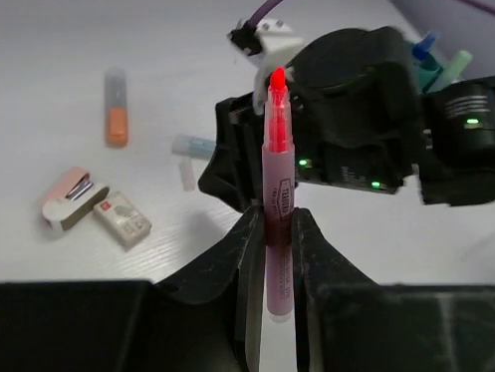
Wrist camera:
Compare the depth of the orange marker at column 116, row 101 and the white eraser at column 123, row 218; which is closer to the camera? The white eraser
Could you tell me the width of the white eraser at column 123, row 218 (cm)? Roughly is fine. 3 cm
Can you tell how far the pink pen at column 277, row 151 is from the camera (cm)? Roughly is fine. 12 cm
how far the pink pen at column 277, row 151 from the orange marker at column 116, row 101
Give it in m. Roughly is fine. 0.42 m
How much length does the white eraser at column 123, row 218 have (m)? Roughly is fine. 0.06 m
